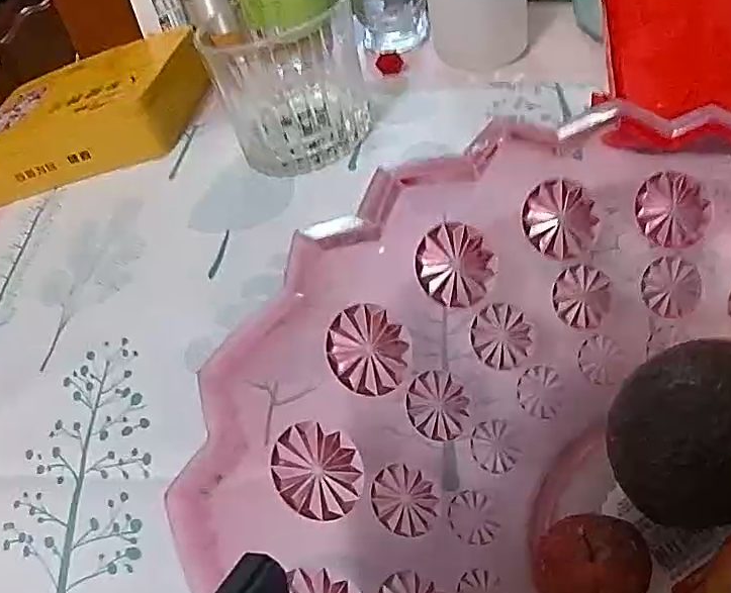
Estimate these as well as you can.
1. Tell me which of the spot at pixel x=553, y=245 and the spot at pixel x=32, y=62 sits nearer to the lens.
spot at pixel x=553, y=245
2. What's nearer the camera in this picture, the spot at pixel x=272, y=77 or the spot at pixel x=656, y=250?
spot at pixel x=656, y=250
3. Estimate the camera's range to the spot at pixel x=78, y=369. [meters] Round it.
0.29
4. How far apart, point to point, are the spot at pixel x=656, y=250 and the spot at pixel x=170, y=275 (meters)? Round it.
0.23
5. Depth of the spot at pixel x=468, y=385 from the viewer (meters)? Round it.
0.21
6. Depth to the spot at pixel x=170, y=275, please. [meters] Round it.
0.31
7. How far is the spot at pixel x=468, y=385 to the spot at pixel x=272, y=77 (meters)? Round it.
0.19
